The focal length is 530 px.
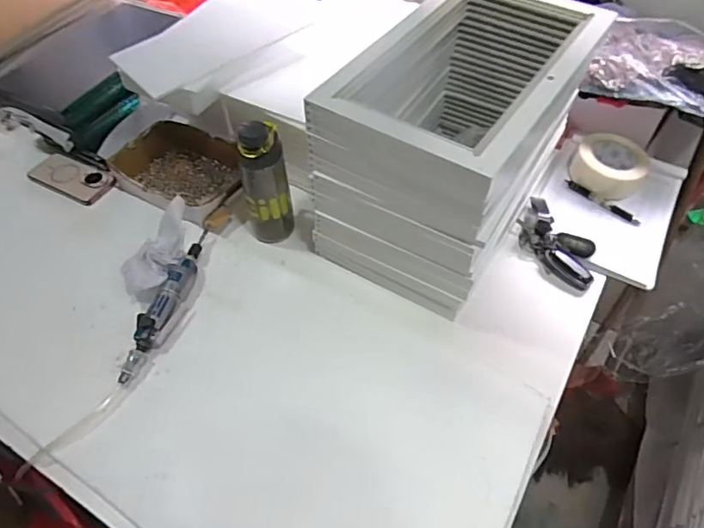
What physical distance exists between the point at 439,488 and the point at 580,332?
342mm

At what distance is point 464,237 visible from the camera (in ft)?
2.210

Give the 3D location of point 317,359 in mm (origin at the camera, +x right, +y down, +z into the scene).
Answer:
(-53, 145, 804)

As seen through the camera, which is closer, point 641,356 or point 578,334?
point 578,334

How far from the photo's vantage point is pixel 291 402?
762mm

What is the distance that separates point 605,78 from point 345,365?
71.3 cm

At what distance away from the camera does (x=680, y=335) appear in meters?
1.278

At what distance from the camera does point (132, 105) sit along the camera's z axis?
1048 mm

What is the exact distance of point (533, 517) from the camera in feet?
4.771

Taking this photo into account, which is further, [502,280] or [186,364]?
[502,280]

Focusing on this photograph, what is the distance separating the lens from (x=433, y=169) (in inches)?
24.79

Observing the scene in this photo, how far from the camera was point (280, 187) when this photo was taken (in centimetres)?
86.6

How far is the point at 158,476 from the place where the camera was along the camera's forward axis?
0.667 meters

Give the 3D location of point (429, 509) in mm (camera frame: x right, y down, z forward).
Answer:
(96, 307, 660)

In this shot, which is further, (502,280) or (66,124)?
(66,124)

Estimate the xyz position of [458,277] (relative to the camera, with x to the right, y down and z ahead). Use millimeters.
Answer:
(148, 19, 741)

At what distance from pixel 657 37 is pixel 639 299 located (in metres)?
0.639

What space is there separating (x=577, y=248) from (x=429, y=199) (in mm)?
369

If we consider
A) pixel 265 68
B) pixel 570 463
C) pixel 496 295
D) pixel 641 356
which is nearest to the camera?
pixel 496 295

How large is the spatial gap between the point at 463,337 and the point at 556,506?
0.972 m

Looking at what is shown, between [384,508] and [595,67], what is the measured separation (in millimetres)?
851

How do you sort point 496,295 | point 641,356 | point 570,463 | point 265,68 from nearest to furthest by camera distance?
1. point 496,295
2. point 265,68
3. point 641,356
4. point 570,463

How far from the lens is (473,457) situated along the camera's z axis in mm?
686
